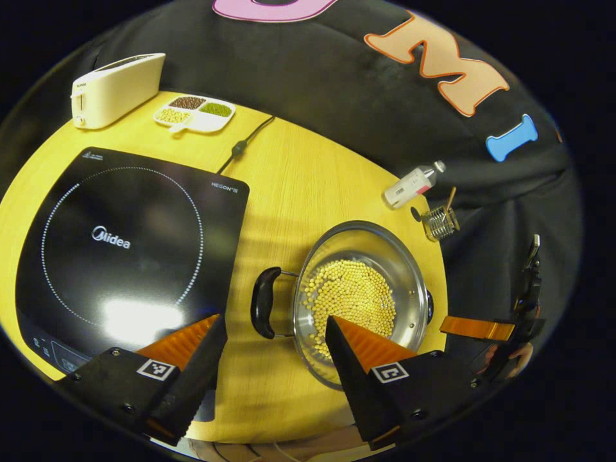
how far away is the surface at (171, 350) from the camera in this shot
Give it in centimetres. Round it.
8 centimetres

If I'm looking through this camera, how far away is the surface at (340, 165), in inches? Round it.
19 inches

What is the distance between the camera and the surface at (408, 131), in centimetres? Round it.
43 centimetres

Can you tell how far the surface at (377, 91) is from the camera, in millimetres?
348 millimetres

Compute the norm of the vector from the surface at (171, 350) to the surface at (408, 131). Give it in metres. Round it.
0.62 metres

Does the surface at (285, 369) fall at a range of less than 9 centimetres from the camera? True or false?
False

